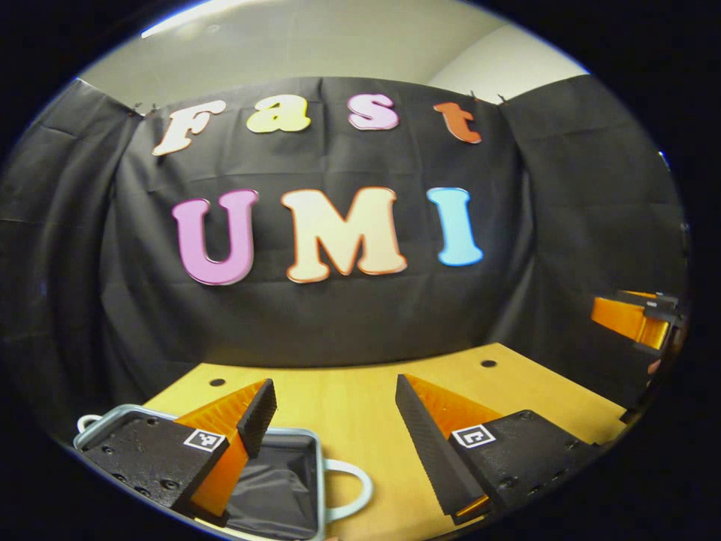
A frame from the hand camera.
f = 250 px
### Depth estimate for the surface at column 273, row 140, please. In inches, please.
24.7 inches or so.

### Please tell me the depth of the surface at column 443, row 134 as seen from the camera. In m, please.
It's about 0.718 metres away.

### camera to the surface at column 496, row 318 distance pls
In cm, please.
Its depth is about 78.7 centimetres.

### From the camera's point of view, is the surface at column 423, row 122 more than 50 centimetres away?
Yes.

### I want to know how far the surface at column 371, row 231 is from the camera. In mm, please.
Roughly 688 millimetres.

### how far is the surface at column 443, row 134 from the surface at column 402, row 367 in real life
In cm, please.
approx 91.6 centimetres

